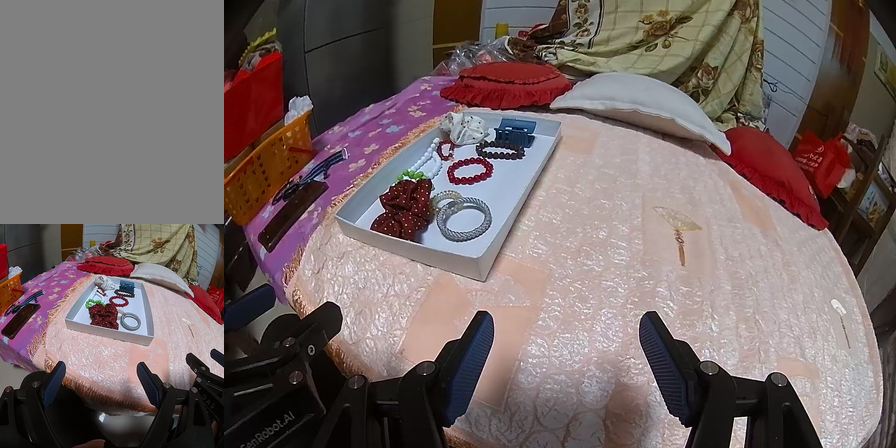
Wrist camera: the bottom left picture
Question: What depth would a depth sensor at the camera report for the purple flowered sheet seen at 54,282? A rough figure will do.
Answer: Approx. 44 cm.

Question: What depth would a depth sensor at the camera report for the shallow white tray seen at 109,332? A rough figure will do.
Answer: Approx. 23 cm.

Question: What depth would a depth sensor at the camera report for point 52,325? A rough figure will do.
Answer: Approx. 23 cm.

